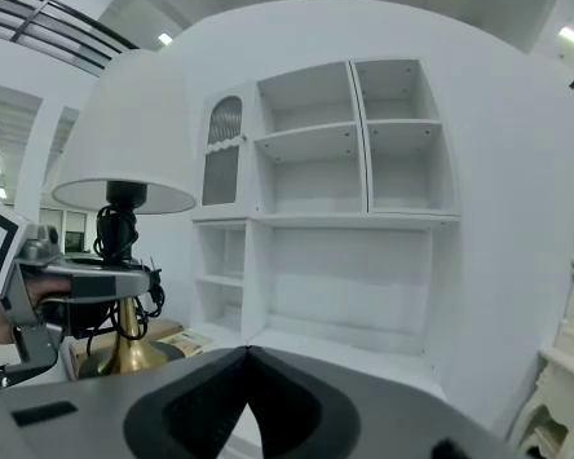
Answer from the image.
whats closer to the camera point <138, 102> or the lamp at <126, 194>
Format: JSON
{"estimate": "point <138, 102>"}
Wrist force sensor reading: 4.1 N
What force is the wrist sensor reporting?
The wrist sensor is reporting a force of 4.1 N.
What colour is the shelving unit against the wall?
White
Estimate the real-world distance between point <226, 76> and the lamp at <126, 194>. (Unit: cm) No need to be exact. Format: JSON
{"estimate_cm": 149}
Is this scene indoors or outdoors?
Indoors
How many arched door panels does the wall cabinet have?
The cabinet has one arched door panel.
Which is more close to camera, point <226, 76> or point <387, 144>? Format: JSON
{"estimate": "point <387, 144>"}
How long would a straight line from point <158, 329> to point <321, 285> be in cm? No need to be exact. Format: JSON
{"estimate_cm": 94}
